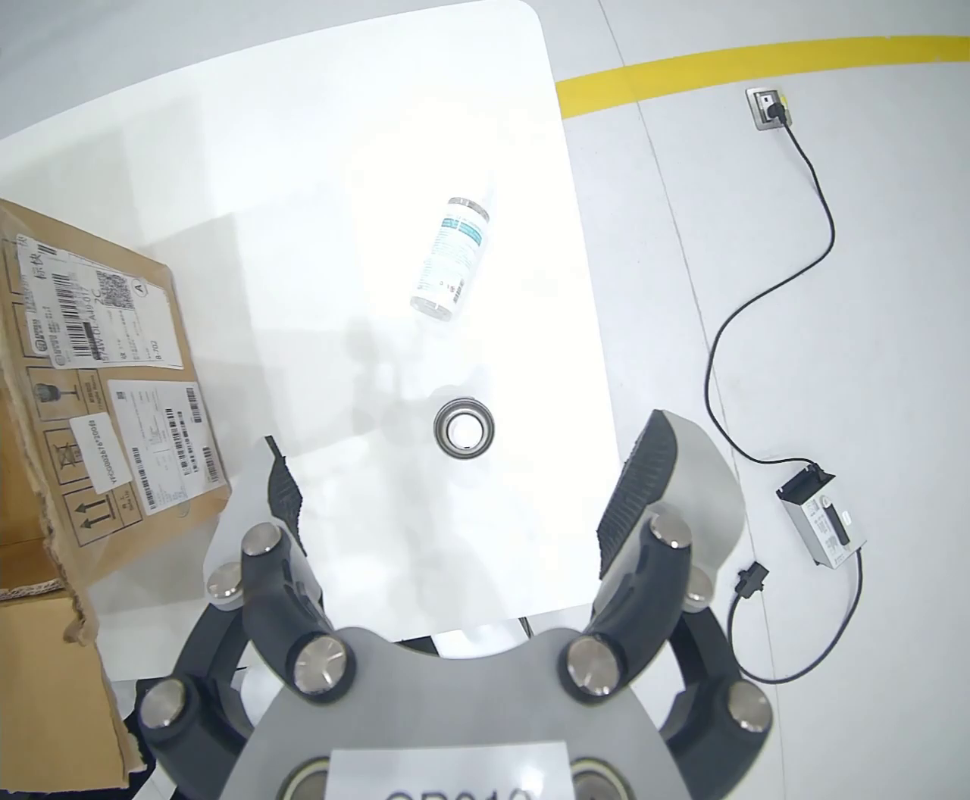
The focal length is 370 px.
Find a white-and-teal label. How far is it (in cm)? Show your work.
Position in the image: (449, 258)
Edge pixels: (433, 303), (473, 208)
Apparent size = √((473 - 433)² + (303 - 208)²) = 103 px
Actual size ≈ 8.8 cm
Distance from the camera = focal length · actual size / apparent size = 370 · 8.8 / 103 = 31.6 cm
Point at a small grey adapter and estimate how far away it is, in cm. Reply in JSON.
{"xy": [821, 522], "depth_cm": 90.9}
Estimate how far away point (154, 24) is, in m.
0.91
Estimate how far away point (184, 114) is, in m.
0.32
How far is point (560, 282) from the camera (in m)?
0.34
